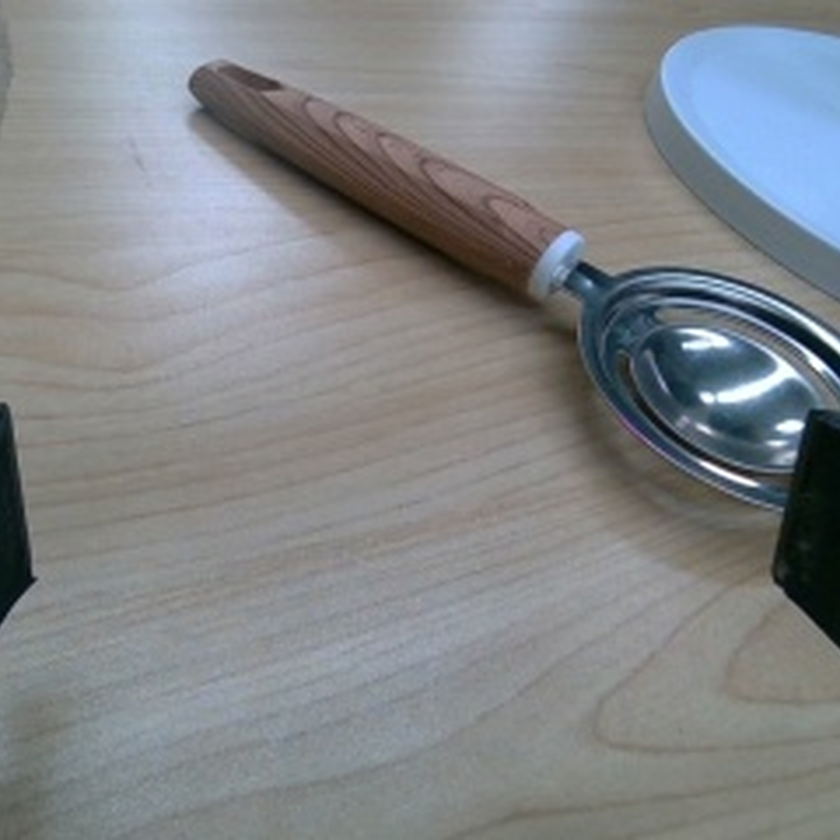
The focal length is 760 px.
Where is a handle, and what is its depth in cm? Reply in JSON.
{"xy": [453, 211], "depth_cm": 18.0}
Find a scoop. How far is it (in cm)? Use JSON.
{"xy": [715, 358], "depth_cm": 16.7}
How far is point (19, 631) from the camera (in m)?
0.115
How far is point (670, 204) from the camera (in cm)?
23.3
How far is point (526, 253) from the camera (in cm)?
17.3
